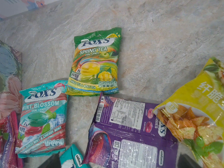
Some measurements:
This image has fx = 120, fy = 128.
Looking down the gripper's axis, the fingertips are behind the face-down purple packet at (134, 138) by 4 inches.
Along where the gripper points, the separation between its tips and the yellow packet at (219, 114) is 4 inches.
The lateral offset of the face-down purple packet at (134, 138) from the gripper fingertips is 1 inch right.
